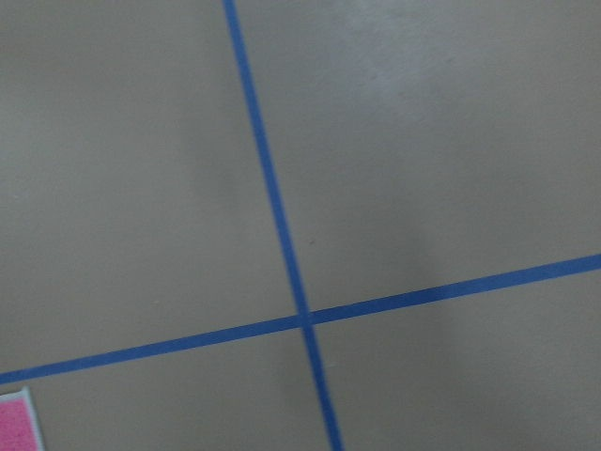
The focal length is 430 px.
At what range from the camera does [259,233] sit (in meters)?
0.36

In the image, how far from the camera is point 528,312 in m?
0.33

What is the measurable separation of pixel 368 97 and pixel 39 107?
29.9 centimetres

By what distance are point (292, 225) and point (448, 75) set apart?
0.564 ft

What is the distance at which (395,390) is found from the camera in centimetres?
34.3

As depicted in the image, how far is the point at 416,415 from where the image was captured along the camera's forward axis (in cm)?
34.0

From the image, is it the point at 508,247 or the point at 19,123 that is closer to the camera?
the point at 508,247

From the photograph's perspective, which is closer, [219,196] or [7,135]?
[219,196]

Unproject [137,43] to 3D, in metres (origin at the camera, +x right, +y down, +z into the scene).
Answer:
(-0.146, -0.161, 0.387)

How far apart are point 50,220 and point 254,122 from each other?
0.21 m

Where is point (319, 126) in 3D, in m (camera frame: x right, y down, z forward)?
(0.016, -0.081, 0.359)

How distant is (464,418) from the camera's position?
334 millimetres

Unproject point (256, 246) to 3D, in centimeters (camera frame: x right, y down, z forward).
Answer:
(-3.6, 1.9, 35.6)

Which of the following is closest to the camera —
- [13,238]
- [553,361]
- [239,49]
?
[553,361]

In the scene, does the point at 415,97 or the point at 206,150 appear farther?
the point at 206,150

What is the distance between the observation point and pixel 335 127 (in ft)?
1.17

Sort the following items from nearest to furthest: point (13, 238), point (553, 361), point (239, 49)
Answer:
point (553, 361)
point (239, 49)
point (13, 238)

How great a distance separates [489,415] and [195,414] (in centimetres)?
23.2

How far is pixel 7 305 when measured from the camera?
0.40m

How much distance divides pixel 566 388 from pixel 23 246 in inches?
18.45

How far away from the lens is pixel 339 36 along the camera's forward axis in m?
0.36

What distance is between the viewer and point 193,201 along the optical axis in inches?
14.39

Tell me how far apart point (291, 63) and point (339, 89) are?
48 mm
